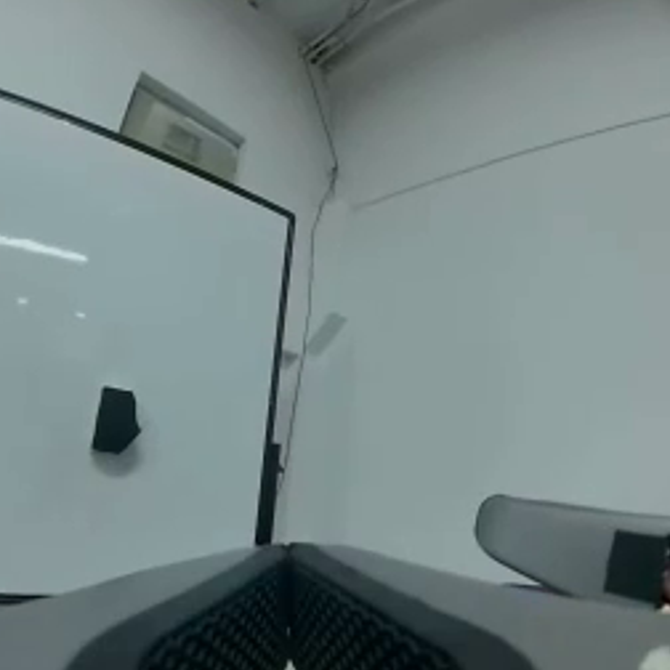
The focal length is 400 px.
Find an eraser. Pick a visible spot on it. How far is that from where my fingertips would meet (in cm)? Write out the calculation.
Where the fingertips would meet: pixel (320, 540), depth ≈ 11.0 cm
Eraser: pixel (115, 421), depth ≈ 66.0 cm
Ahead = object depth - fingertip depth = 66.0 - 11.0 = 55.0 cm
Right of the fingertips ≈ -31.6 cm
Down from the fingertips ≈ 6.1 cm
Straight-line distance = √(ahead² + right² + down²) = √(55.0² + (-31.6)² + 6.1²) = 63.7 cm
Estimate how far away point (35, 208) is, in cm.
60.6
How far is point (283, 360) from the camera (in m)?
1.50
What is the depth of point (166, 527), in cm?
70.4
